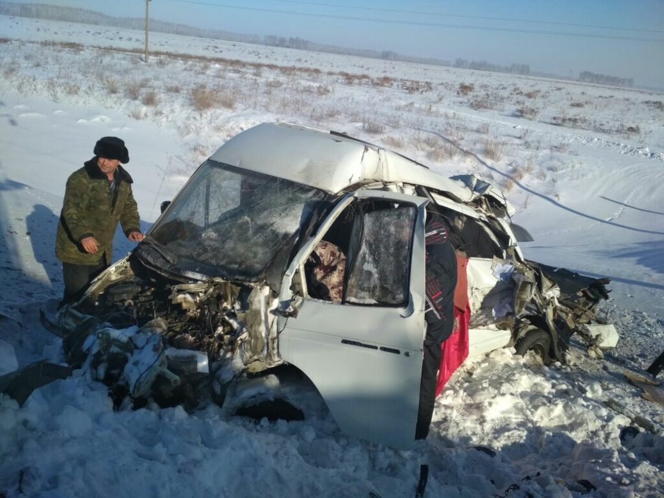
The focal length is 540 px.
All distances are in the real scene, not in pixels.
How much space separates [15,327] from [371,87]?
111 feet

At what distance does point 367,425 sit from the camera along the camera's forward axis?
3.47m

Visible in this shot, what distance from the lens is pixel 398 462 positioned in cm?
350

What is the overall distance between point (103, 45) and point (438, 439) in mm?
47451

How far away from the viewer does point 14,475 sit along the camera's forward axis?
7.71 feet

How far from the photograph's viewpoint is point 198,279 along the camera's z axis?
12.8ft

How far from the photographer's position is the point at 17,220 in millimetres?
7039

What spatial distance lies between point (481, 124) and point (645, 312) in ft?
58.4

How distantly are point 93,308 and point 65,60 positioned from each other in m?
27.7

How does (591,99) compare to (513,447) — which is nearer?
(513,447)

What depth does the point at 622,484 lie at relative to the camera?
3.46 m

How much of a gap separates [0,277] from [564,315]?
584 cm

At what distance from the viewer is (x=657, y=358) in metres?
5.52

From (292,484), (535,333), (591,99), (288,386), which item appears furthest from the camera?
(591,99)

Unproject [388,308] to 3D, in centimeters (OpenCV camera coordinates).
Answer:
(37, 39, 348)

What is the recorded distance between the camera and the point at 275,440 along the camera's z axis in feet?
10.9

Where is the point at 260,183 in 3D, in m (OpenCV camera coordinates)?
(-0.57, -0.53, 4.33)

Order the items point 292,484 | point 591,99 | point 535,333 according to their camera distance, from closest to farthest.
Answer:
point 292,484 → point 535,333 → point 591,99

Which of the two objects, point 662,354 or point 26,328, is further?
point 662,354

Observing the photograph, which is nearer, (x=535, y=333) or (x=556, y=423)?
(x=556, y=423)

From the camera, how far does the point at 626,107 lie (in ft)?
129

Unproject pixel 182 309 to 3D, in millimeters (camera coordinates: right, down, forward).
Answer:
(-1058, 429, 3797)

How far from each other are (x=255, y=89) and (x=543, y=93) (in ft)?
98.4
